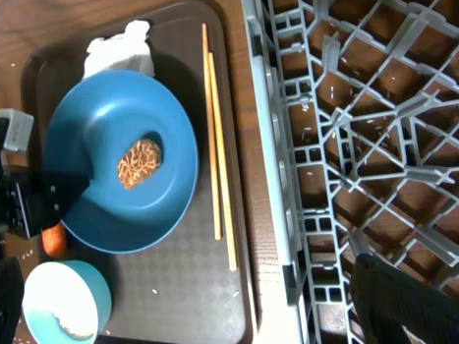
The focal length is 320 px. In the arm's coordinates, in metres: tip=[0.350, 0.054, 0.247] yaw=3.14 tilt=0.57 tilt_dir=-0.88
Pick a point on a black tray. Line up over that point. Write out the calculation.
Black tray: at (199, 310)
Where the gripper would land: (268, 212)
Gap right in the image ≈ -0.094 m
Gap up in the image ≈ -0.130 m
Image right, in the arm's axes = (cos(yaw), sin(yaw)) = (cos(3.14), sin(3.14)) = (-1.000, 0.002)
Image up, in the arm's axes = (-sin(yaw), cos(yaw)) = (-0.002, -1.000)
Move = gap right × image right + gap up × image up = -0.094 × (-1.000, 0.002) + (-0.130) × (-0.002, -1.000) = (0.094, 0.130) m
Goal = tip + move = (0.350, 0.054) + (0.094, 0.130) = (0.444, 0.184) m
Length of the move = √(0.094² + 0.130²) = 0.160 m
Lined up before the move (within 0.02 m)? 0.160 ≥ 0.02, so no
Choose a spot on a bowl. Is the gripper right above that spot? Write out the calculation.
Bowl: at (120, 108)
Where the gripper would land: (268, 212)
Gap right in the image ≈ -0.193 m
Gap up in the image ≈ 0.106 m
Image right, in the arm's axes = (cos(yaw), sin(yaw)) = (cos(3.14), sin(3.14)) = (-1.000, 0.002)
Image up, in the arm's axes = (-sin(yaw), cos(yaw)) = (-0.002, -1.000)
Move = gap right × image right + gap up × image up = -0.193 × (-1.000, 0.002) + 0.106 × (-0.002, -1.000) = (0.193, -0.106) m
Goal = tip + move = (0.350, 0.054) + (0.193, -0.106) = (0.543, -0.052) m
Length of the move = √(0.193² + (-0.106)²) = 0.220 m
Lined up (within 0.02 m)? 0.220 ≥ 0.02, so no
